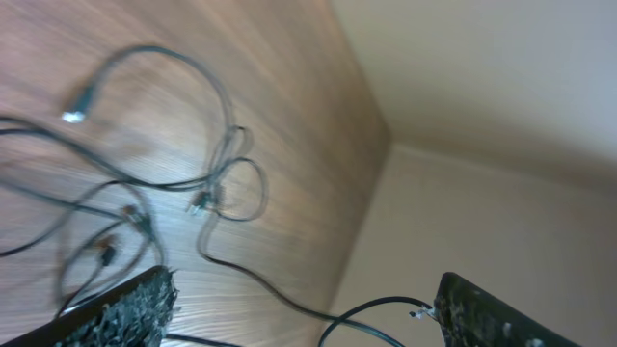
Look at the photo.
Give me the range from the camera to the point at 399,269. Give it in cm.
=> 91.5
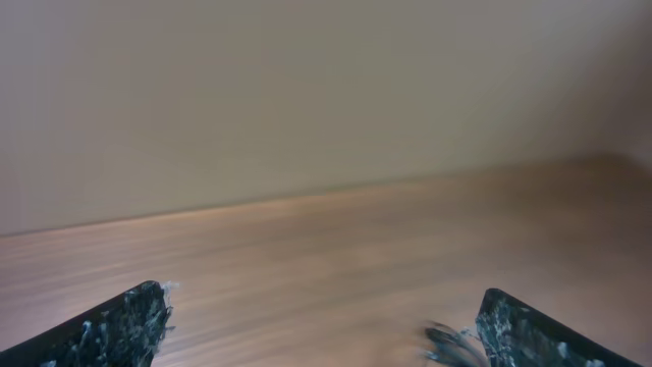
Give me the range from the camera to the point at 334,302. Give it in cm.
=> 49.9
